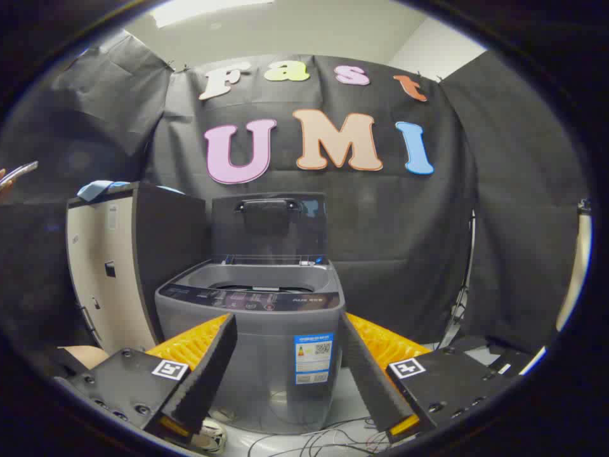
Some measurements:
**What depth would a depth sensor at the camera report for the small grey top-loading washing machine at pixel x=262, y=355? Use a full sentence.**
From the viewpoint of this photo, the small grey top-loading washing machine at pixel x=262, y=355 is 31.3 centimeters away.

**please estimate depth for the spot at pixel x=222, y=208
Use a full sentence.**
The z-distance from the camera to the spot at pixel x=222, y=208 is 75.8 centimeters.

**closer one? the spot at pixel x=228, y=212 / the spot at pixel x=209, y=313
Use a full sentence.**
Between the spot at pixel x=228, y=212 and the spot at pixel x=209, y=313, the one closer to the camera is the spot at pixel x=209, y=313.

